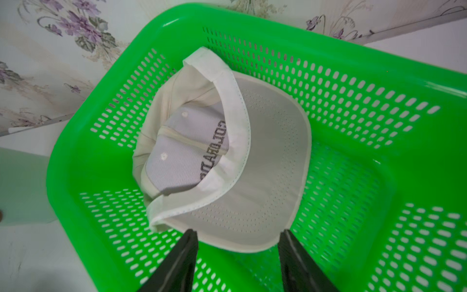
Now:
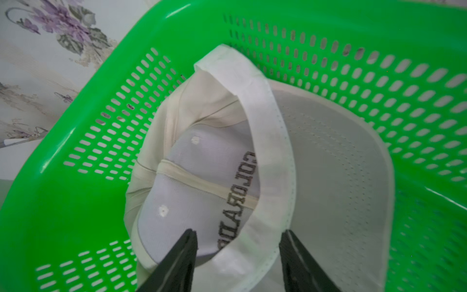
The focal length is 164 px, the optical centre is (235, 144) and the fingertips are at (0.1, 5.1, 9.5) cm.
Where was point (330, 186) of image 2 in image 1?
[273, 139]
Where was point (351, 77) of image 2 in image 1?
[291, 73]
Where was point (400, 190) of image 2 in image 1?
[317, 142]
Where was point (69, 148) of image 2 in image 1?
[94, 118]
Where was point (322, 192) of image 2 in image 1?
[267, 143]
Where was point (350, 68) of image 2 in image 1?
[289, 68]
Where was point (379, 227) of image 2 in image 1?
[302, 163]
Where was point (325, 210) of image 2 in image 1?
[269, 154]
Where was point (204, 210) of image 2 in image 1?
[191, 156]
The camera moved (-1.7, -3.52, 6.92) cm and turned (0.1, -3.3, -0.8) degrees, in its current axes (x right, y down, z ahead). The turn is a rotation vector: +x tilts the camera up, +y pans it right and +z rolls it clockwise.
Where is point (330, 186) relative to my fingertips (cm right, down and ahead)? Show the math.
In image 1: (273, 139)
Lens distortion: small
Corrected for the turn = (273, 139) rotated by (-0.1, 3.3, 0.8) degrees = (283, 140)
Parallax in x = 283 - 330 = -47 px
Pixels from centre = 283 - 235 = 48 px
Depth = (focal length * move right - pixels from centre * move ahead) / parallax = (164 * (-1.7) - 48 * 6.92) / (-47) = (-278.8 - 332.16) / (-47) = -610.96 / (-47) = 13.0 cm
Right of the camera ≈ 7.6 cm
Down from the camera ≈ 3.0 cm
Offset = (right, down, depth) - fingertips = (7.6, 3.0, 13.0) - (0.1, 5.1, 9.5) = (7.5, -2.1, 3.5) cm
Would the fingertips close on that exact spot? no
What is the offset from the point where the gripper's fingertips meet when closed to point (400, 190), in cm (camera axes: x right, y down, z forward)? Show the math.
In image 1: (317, 142)
Lens distortion: small
Corrected for the turn = (317, 142) rotated by (-0.1, 3.3, 0.8) degrees = (329, 143)
Parallax in x = 329 - 400 = -71 px
Pixels from centre = 329 - 235 = 94 px
Depth = (focal length * move right - pixels from centre * move ahead) / parallax = (164 * (-1.7) - 94 * 6.92) / (-71) = (-278.8 - 650.48) / (-71) = -929.28 / (-71) = 13.1 cm
Right of the camera ≈ 13.2 cm
Down from the camera ≈ 3.4 cm
Offset = (right, down, depth) - fingertips = (13.2, 3.4, 13.1) - (0.1, 5.1, 9.5) = (13.1, -1.7, 3.6) cm
Would the fingertips close on that exact spot? no
